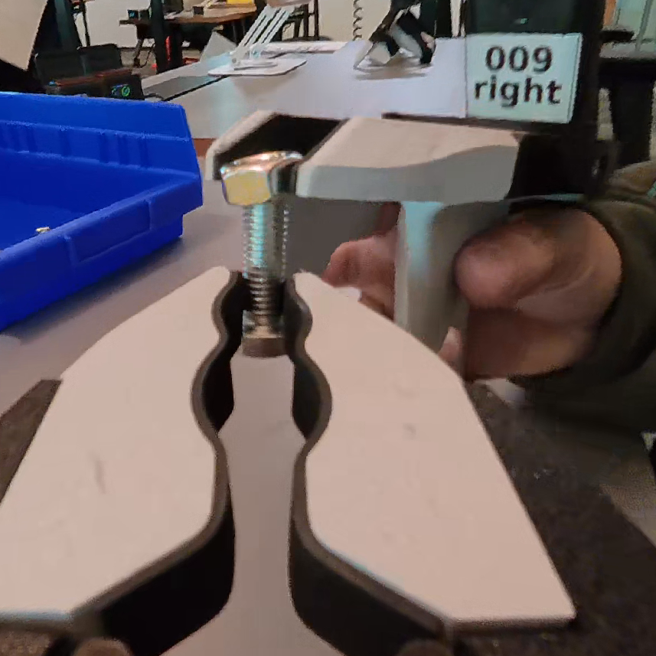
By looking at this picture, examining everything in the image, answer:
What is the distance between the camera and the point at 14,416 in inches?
3.26

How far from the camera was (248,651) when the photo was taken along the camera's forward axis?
19.3cm

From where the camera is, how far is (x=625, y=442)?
11.24 inches

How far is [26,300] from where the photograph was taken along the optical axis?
36.6 cm

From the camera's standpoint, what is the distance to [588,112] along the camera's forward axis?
0.23 metres

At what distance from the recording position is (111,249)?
0.41 m
